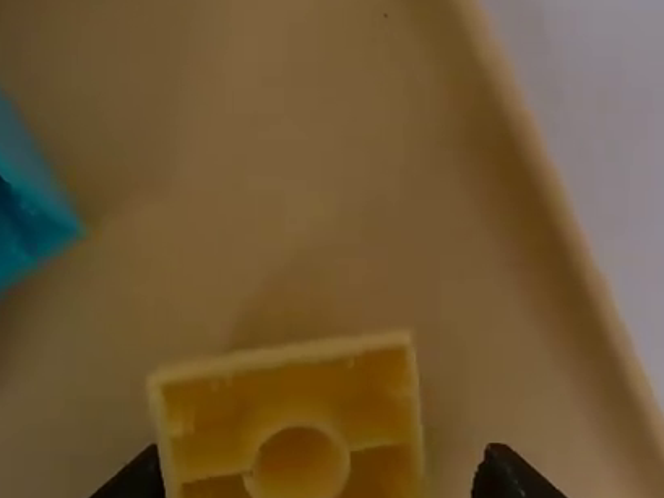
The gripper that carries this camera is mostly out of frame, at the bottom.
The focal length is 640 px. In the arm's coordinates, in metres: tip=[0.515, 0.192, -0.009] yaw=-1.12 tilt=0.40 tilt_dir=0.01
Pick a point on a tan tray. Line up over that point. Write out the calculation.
Tan tray: at (554, 195)
Going straight down, the gripper lands at: (327, 479)
Offset right in the image ≈ 0.036 m
Offset up in the image ≈ 0.043 m
Image right, in the arm's axes = (cos(yaw), sin(yaw)) = (cos(-1.12), sin(-1.12)) = (0.436, -0.900)
Image up, in the arm's axes = (-sin(yaw), cos(yaw)) = (0.900, 0.436)
Move = offset right · image right + offset up · image up = 0.036 · (0.436, -0.900) + 0.043 · (0.900, 0.436) = (0.054, -0.014) m
Goal = tip + move = (0.515, 0.192) + (0.054, -0.014) = (0.569, 0.178) m
Distance to move = √(0.054² + (-0.014)²) = 0.056 m
Lined up already (within 0.02 m)? 0.056 ≥ 0.02, so no
